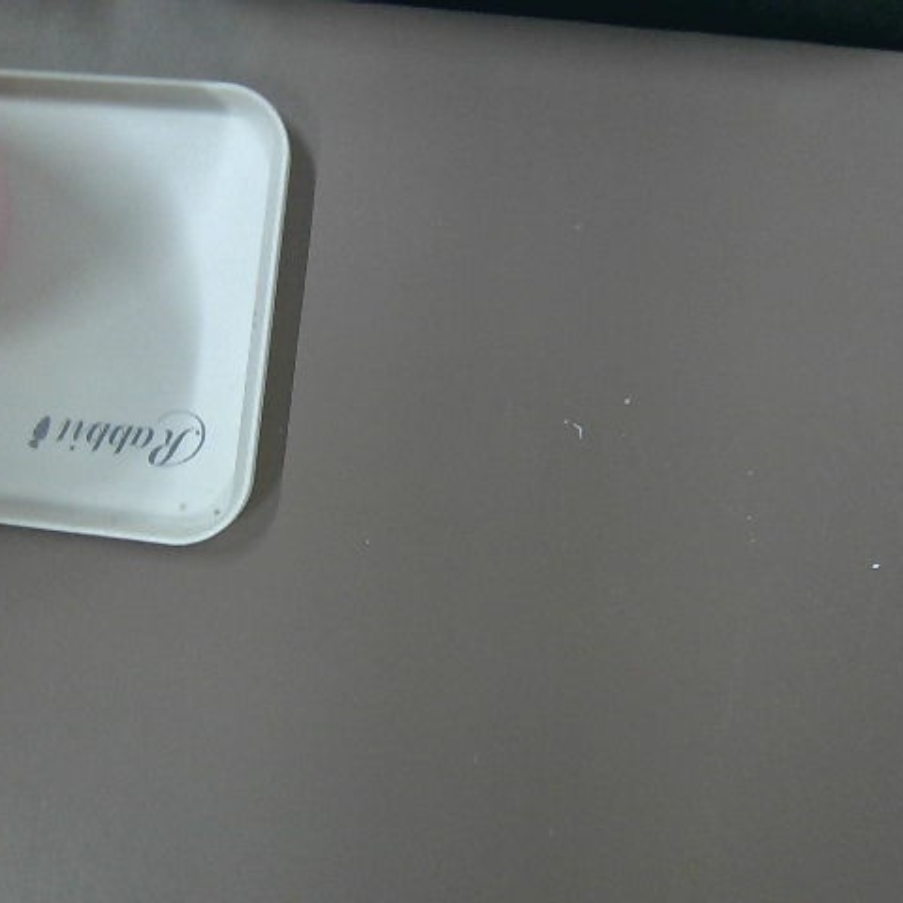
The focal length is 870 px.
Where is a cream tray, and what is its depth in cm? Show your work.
Pixel: (95, 377)
Edges: (59, 532), (114, 78)
Size in the image = sqrt((114 - 59)^2 + (532 - 78)^2) = 457 px
Real size ≈ 22.0 cm
Distance = focal length * real size / size in the image = 870 * 22.0 / 457 = 41.9 cm
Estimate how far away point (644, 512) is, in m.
0.40
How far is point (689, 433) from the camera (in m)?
0.40
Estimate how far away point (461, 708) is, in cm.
40.2
